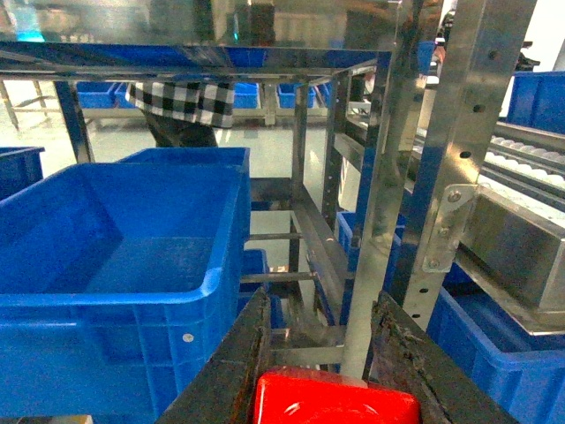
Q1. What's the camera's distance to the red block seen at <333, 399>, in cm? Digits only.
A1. 6.8

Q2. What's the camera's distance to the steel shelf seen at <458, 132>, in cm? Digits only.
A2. 36.0

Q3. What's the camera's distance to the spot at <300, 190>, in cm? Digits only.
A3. 112.8

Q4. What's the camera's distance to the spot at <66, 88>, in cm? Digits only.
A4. 96.9

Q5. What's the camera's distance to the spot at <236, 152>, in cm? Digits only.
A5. 113.6

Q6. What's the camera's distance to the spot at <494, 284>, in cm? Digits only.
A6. 39.4

